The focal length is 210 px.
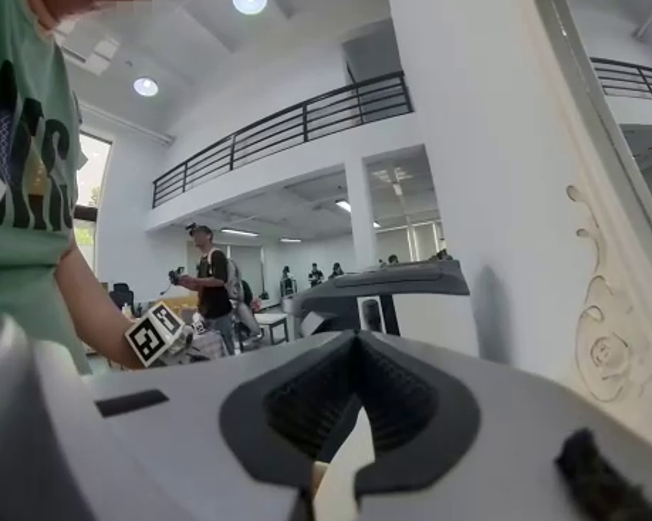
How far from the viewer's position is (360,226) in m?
2.369

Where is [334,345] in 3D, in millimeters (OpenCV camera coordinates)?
(3, 41, 102)

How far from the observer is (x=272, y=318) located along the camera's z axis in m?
3.113

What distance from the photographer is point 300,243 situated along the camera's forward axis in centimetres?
617.5

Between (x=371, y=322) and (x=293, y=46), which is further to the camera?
(x=293, y=46)

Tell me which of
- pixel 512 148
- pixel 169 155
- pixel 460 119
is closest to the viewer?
pixel 512 148

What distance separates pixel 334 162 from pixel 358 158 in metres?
0.319

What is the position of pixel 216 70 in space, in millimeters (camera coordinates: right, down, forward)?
(-2810, -4376, 3732)

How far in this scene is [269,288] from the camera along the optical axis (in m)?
6.227

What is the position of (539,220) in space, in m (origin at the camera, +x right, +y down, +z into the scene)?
(0.404, -0.063, 0.287)

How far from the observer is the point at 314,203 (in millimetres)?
4065

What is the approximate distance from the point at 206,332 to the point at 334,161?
232.6 cm

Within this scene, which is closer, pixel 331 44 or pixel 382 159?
pixel 382 159

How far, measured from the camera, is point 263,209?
4.536 metres

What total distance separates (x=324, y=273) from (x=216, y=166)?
12.237 ft

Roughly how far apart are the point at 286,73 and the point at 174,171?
330.0cm

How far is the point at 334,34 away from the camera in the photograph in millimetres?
2720

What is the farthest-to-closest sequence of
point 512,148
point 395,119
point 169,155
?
point 169,155
point 395,119
point 512,148

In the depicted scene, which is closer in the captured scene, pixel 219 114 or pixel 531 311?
pixel 531 311

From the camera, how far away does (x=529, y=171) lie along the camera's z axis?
10.93 inches

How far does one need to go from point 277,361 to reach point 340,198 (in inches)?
162.01

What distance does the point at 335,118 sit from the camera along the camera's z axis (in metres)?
2.716

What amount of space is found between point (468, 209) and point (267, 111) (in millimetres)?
3810
